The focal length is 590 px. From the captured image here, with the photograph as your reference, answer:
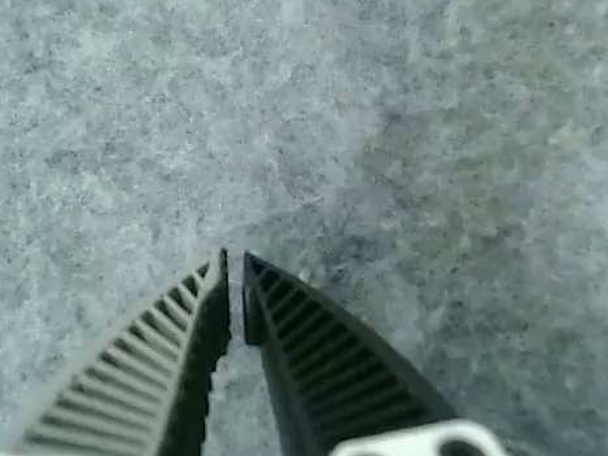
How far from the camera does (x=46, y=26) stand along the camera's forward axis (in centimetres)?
18.5

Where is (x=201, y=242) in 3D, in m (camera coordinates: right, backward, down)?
(-0.032, -0.183, 0.005)

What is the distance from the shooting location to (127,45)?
18.4 cm

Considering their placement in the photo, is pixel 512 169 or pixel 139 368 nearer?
pixel 139 368

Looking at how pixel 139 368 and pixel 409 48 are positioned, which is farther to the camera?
pixel 409 48

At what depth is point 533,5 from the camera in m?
0.181

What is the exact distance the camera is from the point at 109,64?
184 mm

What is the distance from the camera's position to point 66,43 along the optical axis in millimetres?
184

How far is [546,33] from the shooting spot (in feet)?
0.593

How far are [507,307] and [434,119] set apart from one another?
0.195 ft

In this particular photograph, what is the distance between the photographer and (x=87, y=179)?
0.598ft

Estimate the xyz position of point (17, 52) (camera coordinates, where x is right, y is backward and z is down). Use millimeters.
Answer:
(-93, -185, -57)

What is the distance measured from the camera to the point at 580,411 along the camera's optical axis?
0.579ft

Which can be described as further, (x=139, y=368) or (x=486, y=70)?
(x=486, y=70)

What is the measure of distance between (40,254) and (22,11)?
0.262 ft

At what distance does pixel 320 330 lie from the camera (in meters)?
0.107

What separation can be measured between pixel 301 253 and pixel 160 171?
51 mm

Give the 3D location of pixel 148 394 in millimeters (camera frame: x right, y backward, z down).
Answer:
(-24, -90, 25)

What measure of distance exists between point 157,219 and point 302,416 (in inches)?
4.26

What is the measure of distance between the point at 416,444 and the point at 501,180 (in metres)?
0.119
